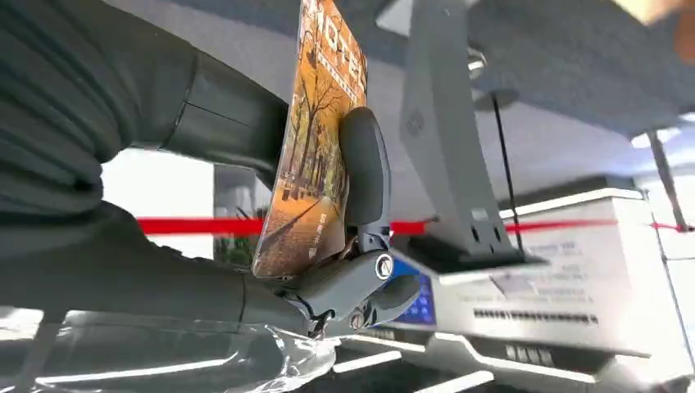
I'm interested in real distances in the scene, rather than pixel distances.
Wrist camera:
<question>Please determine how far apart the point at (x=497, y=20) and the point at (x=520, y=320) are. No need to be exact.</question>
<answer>about 505 cm</answer>
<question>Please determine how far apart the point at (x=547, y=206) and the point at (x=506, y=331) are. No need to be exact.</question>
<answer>about 205 cm</answer>
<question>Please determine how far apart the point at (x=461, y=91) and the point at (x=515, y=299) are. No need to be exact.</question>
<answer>about 512 cm</answer>
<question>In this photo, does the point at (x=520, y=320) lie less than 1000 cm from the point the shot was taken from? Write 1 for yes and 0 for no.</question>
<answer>1</answer>
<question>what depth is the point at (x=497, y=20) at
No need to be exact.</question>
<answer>about 155 cm</answer>
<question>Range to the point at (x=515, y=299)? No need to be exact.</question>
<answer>about 546 cm</answer>
